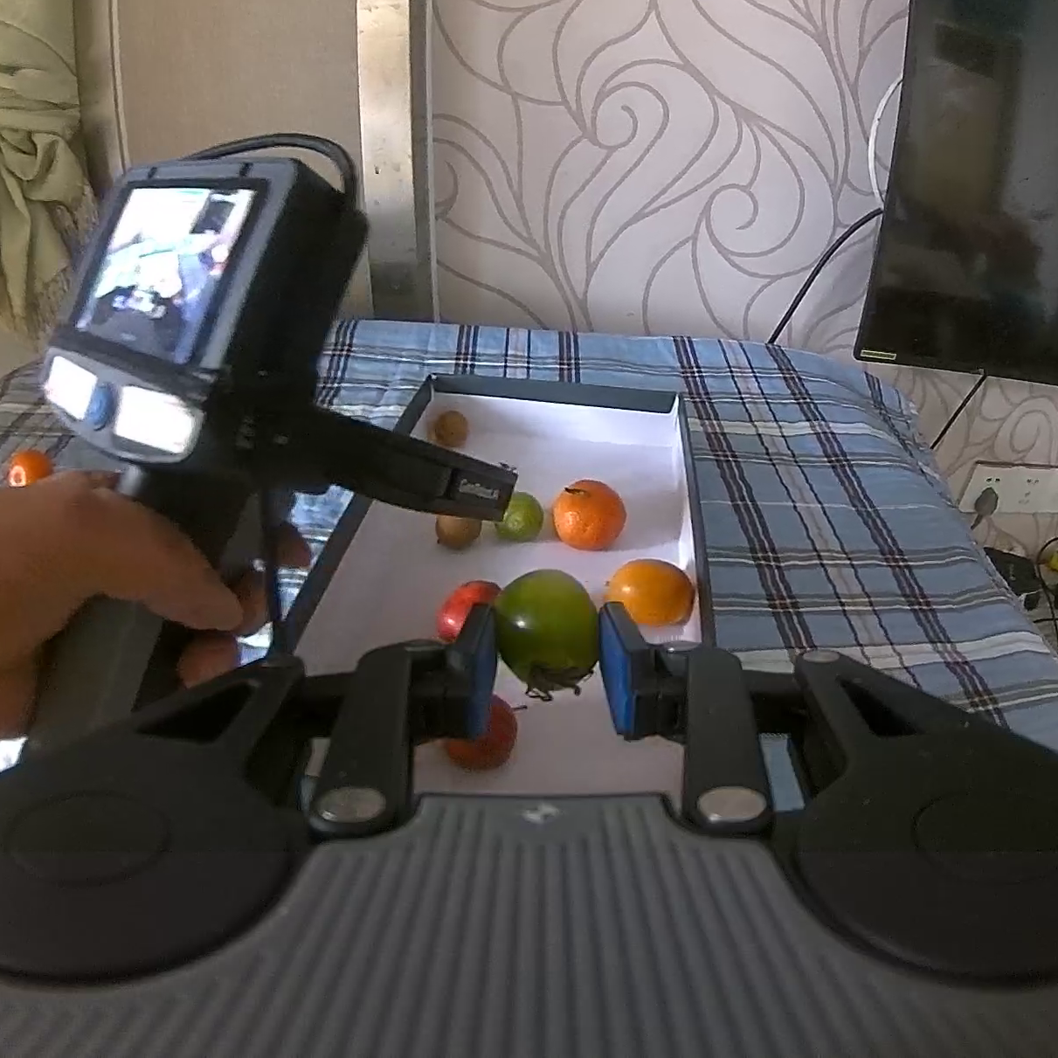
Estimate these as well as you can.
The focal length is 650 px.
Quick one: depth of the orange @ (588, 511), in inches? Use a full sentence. The orange @ (588, 511) sits 13.1 inches from the camera.
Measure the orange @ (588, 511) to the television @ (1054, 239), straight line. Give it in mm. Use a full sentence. A straight line from the orange @ (588, 511) to the television @ (1054, 239) would be 616 millimetres long.
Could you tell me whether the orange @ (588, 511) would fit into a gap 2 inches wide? Yes.
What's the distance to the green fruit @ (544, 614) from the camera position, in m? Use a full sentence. The estimated depth of the green fruit @ (544, 614) from the camera is 0.135 metres.
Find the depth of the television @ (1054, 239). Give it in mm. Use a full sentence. The television @ (1054, 239) has a depth from the camera of 508 millimetres.
